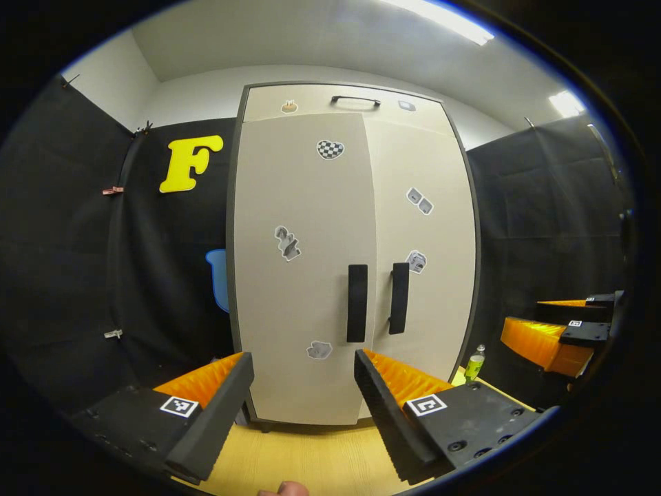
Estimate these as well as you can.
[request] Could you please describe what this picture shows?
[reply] A robot's gripper jaws with orange pads face a pale two-door cabinet decorated with stickers, standing on a light wooden surface with black curtains and a yellow letter F behind it.
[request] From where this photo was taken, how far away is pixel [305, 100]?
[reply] 0.426 m
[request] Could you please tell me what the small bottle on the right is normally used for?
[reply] Holding liquid
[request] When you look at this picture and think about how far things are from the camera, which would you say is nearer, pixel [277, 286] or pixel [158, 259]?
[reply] pixel [277, 286]
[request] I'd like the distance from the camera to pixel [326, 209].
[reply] 0.374 m
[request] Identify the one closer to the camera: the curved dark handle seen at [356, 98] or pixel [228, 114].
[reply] the curved dark handle seen at [356, 98]
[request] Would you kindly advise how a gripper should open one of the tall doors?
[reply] Grip its black handle and pull gently
